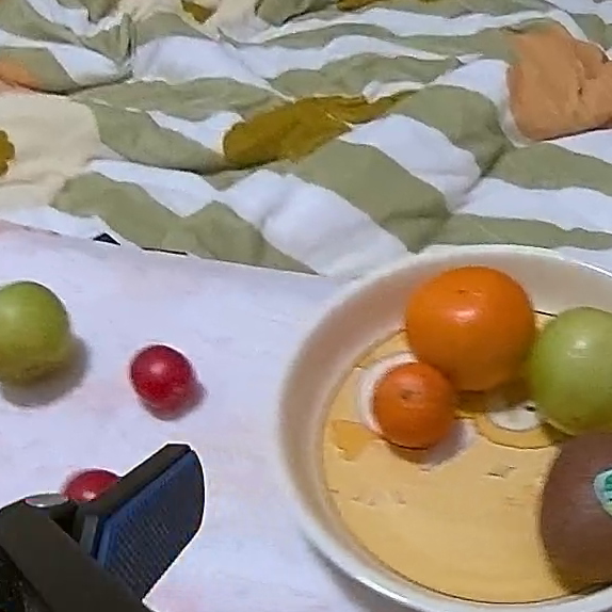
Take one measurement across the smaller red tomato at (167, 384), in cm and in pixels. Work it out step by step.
Real size ≈ 3.4 cm
Edges: (143, 348), (183, 408)
Apparent size = sqrt((183 - 143)^2 + (408 - 348)^2) = 72 px
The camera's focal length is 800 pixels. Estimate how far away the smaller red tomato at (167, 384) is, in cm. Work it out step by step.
Depth = focal length * real size / apparent size = 800 * 3.4 / 72 = 37.8 cm
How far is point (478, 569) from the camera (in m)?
0.303
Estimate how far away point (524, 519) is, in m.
0.321
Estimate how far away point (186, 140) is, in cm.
86.8
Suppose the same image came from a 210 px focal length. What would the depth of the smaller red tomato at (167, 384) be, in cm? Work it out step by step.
Depth = focal length * real size / apparent size = 210 * 3.4 / 72 = 9.9 cm
